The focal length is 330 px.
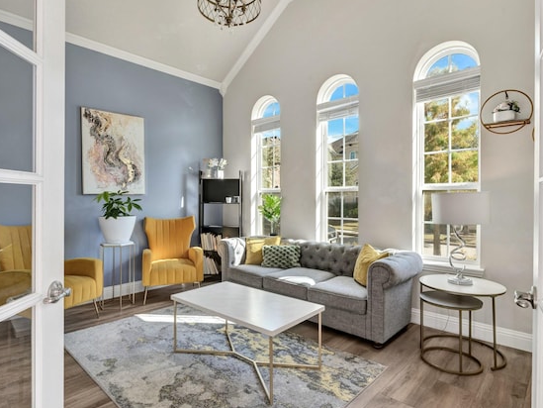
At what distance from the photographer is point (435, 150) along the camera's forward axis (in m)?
3.50

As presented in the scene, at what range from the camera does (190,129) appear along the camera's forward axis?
5.15 meters

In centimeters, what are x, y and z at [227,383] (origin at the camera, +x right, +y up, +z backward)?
(-30, -125, -234)

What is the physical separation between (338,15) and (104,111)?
3.17 m

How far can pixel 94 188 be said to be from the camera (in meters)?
4.10

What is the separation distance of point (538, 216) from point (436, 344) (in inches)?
96.8

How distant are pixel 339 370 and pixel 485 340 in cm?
154

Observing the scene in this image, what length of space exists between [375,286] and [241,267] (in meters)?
1.74

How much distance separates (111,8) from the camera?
12.6 ft

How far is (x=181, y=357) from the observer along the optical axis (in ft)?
8.84

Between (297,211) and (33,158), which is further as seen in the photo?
(297,211)

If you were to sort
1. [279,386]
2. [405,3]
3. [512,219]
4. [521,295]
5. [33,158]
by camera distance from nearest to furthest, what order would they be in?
[33,158]
[521,295]
[279,386]
[512,219]
[405,3]

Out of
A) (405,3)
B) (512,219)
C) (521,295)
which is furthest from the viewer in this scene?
(405,3)

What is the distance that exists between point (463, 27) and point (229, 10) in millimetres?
2223

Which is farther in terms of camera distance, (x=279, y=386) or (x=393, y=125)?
(x=393, y=125)

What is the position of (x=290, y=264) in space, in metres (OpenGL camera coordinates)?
(0.23, -0.74, -4.10)

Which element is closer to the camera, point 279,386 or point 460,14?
point 279,386

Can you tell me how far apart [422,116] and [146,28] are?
354cm

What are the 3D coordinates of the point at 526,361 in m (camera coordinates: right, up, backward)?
(2.02, -1.25, -2.71)

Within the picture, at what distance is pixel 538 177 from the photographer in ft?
3.49

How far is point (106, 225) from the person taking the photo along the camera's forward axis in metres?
3.93

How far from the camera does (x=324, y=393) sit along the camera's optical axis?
224cm

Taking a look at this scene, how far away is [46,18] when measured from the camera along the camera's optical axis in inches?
37.9
